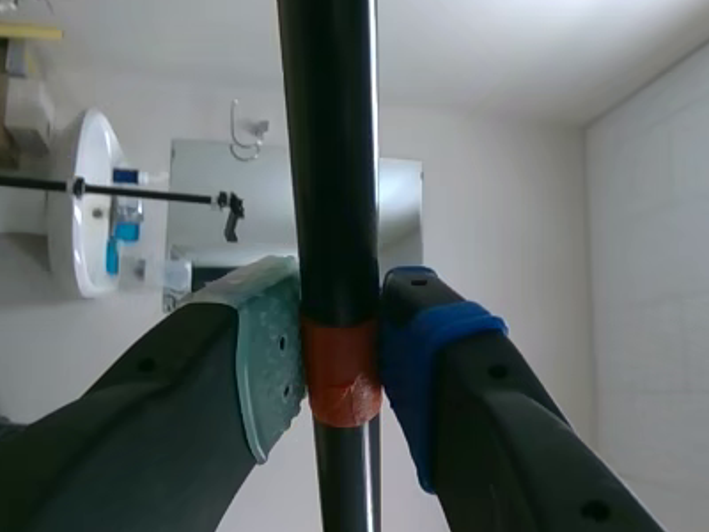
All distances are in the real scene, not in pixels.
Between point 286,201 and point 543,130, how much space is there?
114.3 cm

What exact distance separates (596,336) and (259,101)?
5.268 feet

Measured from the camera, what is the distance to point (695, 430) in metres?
2.05

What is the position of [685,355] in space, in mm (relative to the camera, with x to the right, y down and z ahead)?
(1048, 284, 2121)

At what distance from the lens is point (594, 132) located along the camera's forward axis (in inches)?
111.00

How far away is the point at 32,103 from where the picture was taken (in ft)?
7.65

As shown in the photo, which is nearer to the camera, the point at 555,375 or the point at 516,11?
the point at 516,11

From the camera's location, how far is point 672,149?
224.1 centimetres

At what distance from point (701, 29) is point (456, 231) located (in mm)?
1187

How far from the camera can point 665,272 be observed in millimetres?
2256

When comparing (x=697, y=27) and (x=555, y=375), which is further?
(x=555, y=375)

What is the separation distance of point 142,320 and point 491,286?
136.6 centimetres

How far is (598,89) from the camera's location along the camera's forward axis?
249.6 cm

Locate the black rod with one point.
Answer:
[323, 59]

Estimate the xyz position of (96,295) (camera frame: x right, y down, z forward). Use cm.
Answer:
(-84.6, 9.6, 235.3)

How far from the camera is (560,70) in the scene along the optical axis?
7.697ft

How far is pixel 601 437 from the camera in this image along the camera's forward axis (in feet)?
8.60

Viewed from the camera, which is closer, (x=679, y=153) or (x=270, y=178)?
(x=679, y=153)
